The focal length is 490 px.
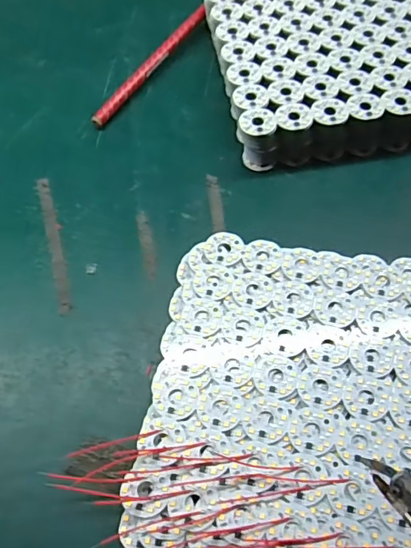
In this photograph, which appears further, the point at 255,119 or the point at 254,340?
the point at 255,119

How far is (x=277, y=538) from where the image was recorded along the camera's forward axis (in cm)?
27.7

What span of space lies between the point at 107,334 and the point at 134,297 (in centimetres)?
3.5

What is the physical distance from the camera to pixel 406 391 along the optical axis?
320 mm

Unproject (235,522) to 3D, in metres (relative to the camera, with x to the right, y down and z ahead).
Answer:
(0.018, 0.148, 0.284)

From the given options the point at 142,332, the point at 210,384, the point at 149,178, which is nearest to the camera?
the point at 210,384

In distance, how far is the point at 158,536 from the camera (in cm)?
28.5

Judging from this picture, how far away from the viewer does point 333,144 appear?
17.54 inches

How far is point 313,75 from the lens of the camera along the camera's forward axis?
1.473 feet

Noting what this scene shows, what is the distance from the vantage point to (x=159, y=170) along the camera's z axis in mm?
454

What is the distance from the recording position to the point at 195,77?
0.516 meters

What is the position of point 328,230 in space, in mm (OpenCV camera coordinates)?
(102, -35, 408)

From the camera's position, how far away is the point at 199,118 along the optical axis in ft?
1.591

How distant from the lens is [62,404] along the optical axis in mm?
342

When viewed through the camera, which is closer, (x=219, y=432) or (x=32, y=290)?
(x=219, y=432)

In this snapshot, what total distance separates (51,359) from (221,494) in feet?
0.514

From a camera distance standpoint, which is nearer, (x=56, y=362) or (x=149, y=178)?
(x=56, y=362)

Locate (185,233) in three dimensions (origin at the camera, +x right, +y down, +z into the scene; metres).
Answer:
(-0.016, -0.033, 0.412)

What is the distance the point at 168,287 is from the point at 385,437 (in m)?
0.191

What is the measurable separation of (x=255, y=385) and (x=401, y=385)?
99mm

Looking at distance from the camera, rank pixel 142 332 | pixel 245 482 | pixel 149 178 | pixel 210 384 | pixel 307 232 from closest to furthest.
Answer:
pixel 245 482
pixel 210 384
pixel 142 332
pixel 307 232
pixel 149 178

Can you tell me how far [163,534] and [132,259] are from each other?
0.681 feet

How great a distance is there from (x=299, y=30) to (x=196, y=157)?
159 mm
